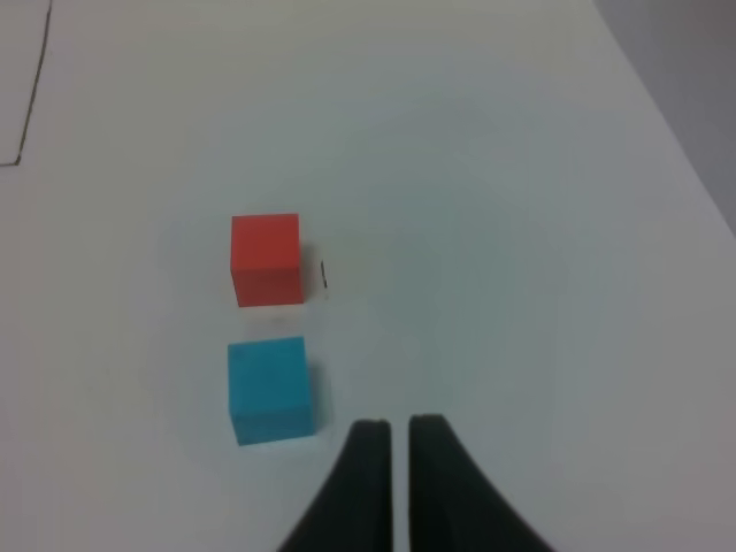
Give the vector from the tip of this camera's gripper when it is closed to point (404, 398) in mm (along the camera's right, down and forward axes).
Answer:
(17, 34, 261)

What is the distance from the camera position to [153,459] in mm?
359

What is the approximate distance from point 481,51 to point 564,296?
25.6cm

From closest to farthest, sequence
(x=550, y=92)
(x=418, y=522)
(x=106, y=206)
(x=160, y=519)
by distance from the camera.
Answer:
(x=418, y=522) → (x=160, y=519) → (x=106, y=206) → (x=550, y=92)

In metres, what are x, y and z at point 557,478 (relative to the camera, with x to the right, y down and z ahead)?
(0.097, 0.100, 0.353)

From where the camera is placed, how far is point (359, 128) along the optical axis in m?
0.521

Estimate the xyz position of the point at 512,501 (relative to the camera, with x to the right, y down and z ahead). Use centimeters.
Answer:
(7.3, 11.0, 34.5)

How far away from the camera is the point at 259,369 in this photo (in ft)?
1.156

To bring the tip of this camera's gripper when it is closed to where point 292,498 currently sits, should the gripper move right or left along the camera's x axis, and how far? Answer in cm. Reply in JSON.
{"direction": "left", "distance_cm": 4.1}

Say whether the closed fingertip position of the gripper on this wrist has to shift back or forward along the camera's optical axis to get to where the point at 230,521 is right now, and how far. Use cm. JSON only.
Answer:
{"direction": "forward", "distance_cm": 22.0}

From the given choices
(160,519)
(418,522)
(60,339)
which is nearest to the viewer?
(418,522)

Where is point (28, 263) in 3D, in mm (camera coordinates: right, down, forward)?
(-210, -10, 436)

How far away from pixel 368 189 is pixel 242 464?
21.1cm

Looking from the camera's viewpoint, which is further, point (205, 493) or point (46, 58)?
point (46, 58)

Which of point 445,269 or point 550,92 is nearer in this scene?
point 445,269

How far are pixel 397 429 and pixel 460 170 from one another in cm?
20.6

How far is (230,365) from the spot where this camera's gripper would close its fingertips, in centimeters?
24.6

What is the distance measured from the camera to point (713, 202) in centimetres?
47.2

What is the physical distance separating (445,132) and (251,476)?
0.292m

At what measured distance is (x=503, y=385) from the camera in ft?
1.267

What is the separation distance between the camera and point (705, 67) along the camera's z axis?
18.74 inches

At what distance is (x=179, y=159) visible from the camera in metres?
0.497

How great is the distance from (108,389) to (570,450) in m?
0.250

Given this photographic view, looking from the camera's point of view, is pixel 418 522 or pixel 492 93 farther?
pixel 492 93

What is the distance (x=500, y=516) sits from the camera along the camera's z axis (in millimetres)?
85

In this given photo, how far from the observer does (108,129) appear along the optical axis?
0.514 m

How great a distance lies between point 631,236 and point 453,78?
7.78 inches
